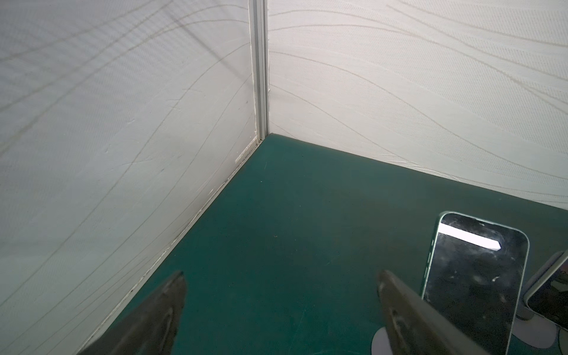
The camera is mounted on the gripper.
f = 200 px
Is the phone at (x=472, y=282) leftward or rightward of the gripper? Tell me briefly. Looks like right.
